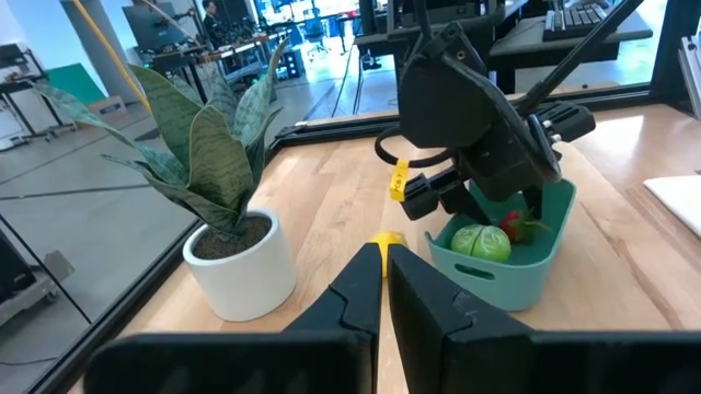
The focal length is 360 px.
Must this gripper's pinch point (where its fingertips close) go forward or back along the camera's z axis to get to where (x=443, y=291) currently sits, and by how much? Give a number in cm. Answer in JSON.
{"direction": "back", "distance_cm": 3.6}

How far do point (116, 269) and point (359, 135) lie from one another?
6.514ft

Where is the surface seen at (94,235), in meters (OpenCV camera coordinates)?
(-1.837, 0.249, 2.493)

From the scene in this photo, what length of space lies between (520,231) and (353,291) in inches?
13.22

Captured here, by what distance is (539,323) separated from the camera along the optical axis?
283 millimetres

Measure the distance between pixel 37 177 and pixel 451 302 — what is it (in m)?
5.448

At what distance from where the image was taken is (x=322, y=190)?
56.4 cm

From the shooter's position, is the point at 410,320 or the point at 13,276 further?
the point at 13,276

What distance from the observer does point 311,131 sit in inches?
31.88

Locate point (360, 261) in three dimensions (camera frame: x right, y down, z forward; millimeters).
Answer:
(2, 16, 92)

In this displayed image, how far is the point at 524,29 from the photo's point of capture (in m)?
1.157

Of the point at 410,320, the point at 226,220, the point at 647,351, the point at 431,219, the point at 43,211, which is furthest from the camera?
the point at 43,211

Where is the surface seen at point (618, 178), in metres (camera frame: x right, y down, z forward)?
(0.331, -0.027, 0.439)

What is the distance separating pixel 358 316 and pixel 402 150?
60.0 centimetres

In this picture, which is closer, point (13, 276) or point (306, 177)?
point (306, 177)

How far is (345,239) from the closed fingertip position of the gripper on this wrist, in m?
0.329

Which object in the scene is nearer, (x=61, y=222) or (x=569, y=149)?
(x=569, y=149)

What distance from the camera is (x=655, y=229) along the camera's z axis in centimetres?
35.1

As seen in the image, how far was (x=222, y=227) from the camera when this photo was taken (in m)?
0.340

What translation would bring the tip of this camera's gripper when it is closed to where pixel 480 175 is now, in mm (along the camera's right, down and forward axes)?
(88, -39, 166)

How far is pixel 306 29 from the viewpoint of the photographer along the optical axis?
4774 mm

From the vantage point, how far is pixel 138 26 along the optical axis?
11.909ft

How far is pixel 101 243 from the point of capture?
7.793 feet

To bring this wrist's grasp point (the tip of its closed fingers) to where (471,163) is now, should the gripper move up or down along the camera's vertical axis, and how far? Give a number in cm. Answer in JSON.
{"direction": "up", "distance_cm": 4.8}

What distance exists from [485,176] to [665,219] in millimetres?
239

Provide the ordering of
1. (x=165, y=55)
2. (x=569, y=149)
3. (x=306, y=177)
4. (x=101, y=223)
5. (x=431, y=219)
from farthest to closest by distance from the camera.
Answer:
(x=165, y=55)
(x=101, y=223)
(x=306, y=177)
(x=569, y=149)
(x=431, y=219)

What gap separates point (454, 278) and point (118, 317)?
340mm
